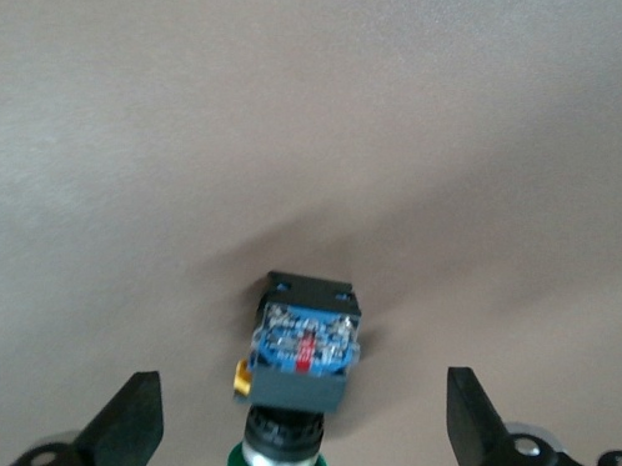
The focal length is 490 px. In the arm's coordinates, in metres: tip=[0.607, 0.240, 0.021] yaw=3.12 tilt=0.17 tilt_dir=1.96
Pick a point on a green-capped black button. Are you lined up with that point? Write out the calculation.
Green-capped black button: pixel (296, 374)
Going straight down, the gripper lands at: (307, 380)
Offset right in the picture ≈ -0.003 m
Offset up in the picture ≈ 0.002 m
Picture right, in the arm's axes = (cos(yaw), sin(yaw)) = (cos(3.12), sin(3.12)) = (-1.000, 0.022)
Picture up, in the arm's axes = (-sin(yaw), cos(yaw)) = (-0.022, -1.000)
Move = offset right × picture right + offset up × picture up = -0.003 × (-1.000, 0.022) + 0.002 × (-0.022, -1.000) = (0.003, -0.002) m
Target = tip + move = (0.607, 0.240) + (0.003, -0.002) = (0.610, 0.238) m
Length of the move = √(0.003² + (-0.002)²) = 0.004 m
Lined up (within 0.02 m)? 0.004 < 0.02, so yes
